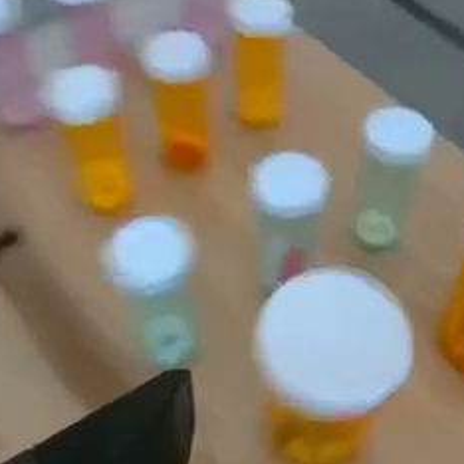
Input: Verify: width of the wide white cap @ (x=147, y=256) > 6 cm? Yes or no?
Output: No.
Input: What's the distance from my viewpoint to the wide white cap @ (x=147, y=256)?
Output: Approximately 20.3 cm.
